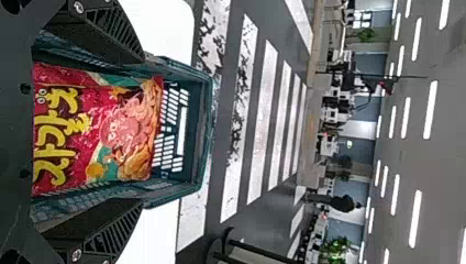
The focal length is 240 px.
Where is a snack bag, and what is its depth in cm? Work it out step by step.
Position in the image: (98, 125)
Endpoints: (96, 181), (97, 74)
Apparent size = sqrt((97 - 96)^2 + (181 - 74)^2) = 107 px
Real size: about 13.7 cm
Depth = focal length * real size / apparent size = 240 * 13.7 / 107 = 30.7 cm
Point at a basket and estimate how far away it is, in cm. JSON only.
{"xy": [192, 86], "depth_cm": 42.7}
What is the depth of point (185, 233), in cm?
200.3
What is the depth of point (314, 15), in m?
6.035
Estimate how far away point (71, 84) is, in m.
0.265
